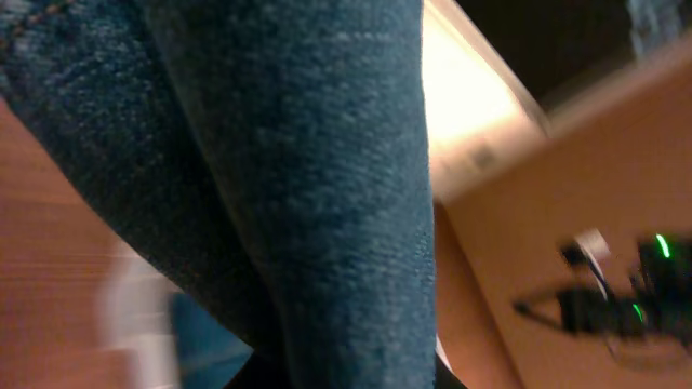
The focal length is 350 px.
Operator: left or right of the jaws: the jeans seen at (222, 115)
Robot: Left.
